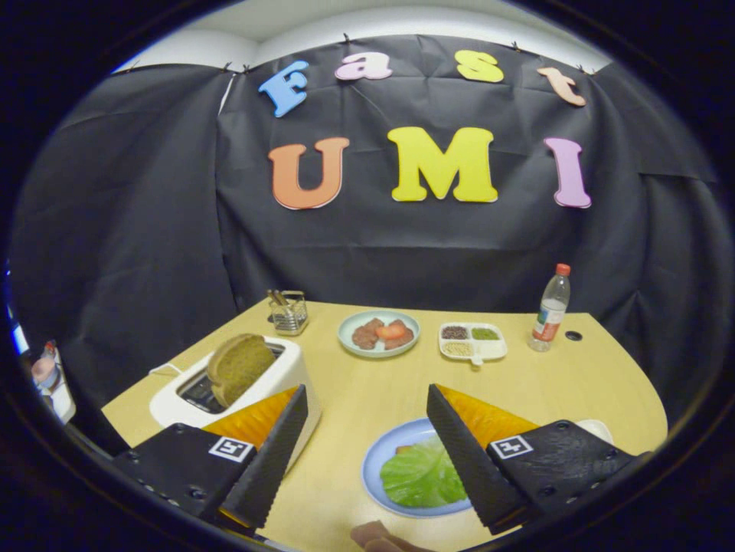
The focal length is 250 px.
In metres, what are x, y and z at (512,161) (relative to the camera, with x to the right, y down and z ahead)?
(0.484, -0.449, 0.637)

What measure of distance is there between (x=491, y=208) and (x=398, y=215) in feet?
1.038

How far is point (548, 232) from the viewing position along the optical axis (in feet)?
2.206

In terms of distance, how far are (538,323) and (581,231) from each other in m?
0.532

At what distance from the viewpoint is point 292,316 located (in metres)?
0.576

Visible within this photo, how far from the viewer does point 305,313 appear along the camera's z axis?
63.7 centimetres

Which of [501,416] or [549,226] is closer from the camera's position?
[501,416]

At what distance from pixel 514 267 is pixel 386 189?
0.531 metres

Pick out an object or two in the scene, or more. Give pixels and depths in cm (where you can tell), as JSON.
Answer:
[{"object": "wooden table", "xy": [567, 384], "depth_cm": 32.3}, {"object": "wire holder", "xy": [289, 312]}, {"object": "red cap", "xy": [563, 270], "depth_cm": 40.1}, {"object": "blue plate", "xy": [375, 459], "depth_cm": 23.5}, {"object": "white toaster", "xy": [276, 368], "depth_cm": 23.8}, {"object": "brown bread slice", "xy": [236, 367], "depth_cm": 19.8}]

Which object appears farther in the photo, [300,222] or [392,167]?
[300,222]

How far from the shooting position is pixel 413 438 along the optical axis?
27.2cm

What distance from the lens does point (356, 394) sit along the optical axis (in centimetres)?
39.0

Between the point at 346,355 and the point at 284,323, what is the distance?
18.4cm

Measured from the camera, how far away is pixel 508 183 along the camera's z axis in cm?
66.8

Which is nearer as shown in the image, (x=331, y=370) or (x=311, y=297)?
(x=331, y=370)

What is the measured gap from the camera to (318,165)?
79.1cm

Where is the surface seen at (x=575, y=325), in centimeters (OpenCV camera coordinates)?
(62.4, 16.6, 52.6)

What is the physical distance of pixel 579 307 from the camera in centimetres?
70.3
